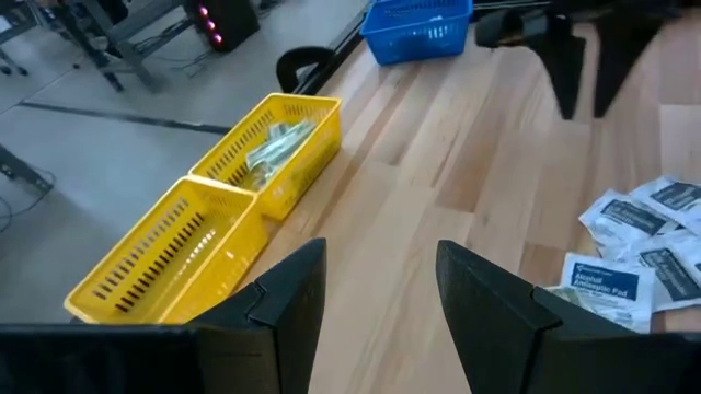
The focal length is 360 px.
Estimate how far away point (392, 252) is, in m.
0.314
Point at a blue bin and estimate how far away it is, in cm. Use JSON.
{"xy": [414, 29], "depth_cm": 49.8}
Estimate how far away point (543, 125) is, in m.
0.371
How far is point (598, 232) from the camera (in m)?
0.271
